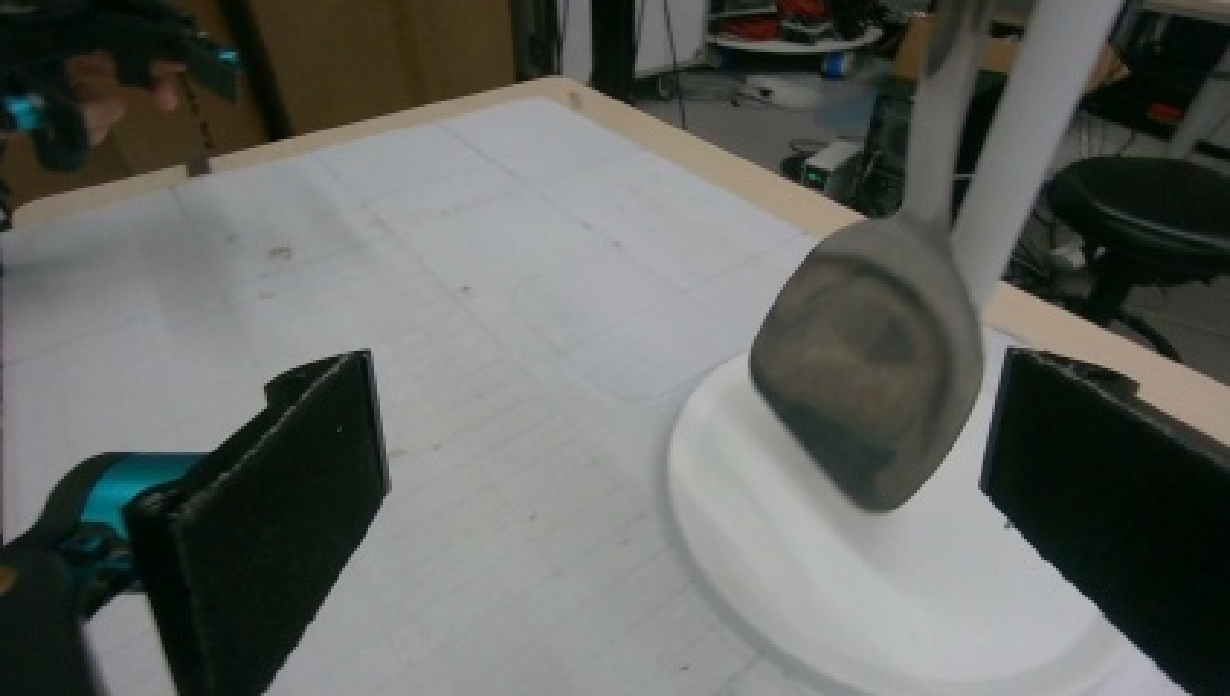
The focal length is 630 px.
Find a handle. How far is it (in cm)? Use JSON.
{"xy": [1060, 33], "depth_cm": 16.9}
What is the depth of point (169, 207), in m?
0.533
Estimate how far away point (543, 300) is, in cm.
42.3
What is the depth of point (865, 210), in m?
1.736
